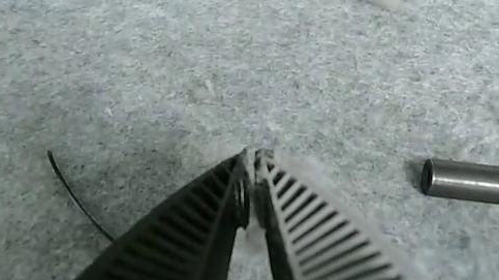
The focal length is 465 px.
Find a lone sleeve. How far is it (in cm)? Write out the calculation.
Position in the image: (464, 181)
Opposite edges: (462, 199), (466, 162)
Size in the image = sqrt((466 - 462)^2 + (199 - 162)^2) = 37 px
Physical size: about 1.7 cm
Depth = focal length * physical size / size in the image = 465 * 1.7 / 37 = 21.4 cm
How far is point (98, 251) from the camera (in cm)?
20.4
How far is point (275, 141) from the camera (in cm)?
24.0
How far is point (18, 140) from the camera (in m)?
0.239
